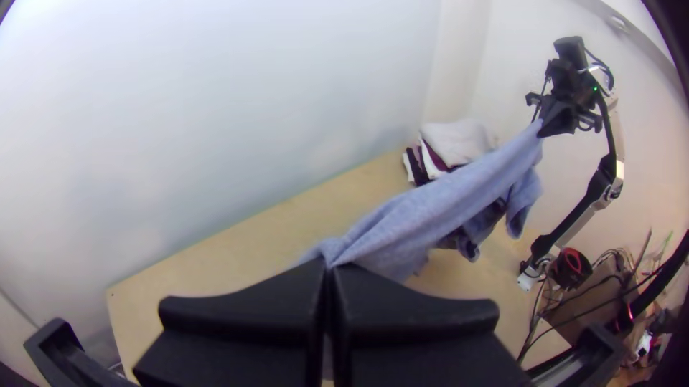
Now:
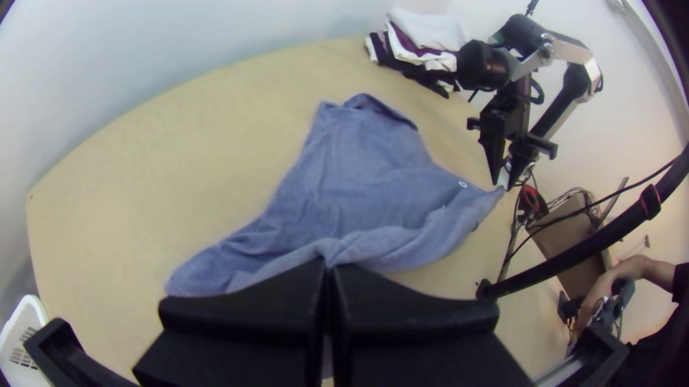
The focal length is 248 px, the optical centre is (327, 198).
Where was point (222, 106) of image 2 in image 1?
[286, 245]
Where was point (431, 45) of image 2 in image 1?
[459, 161]
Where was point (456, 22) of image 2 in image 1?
[480, 126]
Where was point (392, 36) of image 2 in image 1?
[425, 153]
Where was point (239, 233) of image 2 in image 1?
hidden
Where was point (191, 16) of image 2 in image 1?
[250, 159]
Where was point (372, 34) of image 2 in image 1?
[408, 150]
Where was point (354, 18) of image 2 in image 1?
[391, 131]
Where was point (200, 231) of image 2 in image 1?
hidden
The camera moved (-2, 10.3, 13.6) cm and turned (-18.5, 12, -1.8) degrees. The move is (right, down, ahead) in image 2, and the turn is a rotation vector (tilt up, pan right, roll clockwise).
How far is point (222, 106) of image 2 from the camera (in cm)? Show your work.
Same point in image 1: (286, 245)
Lens distortion: too large to triangulate
Depth ≈ 43.8 cm
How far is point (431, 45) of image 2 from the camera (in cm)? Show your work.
Same point in image 1: (459, 161)
Lens distortion: too large to triangulate
Depth ≈ 56.7 cm
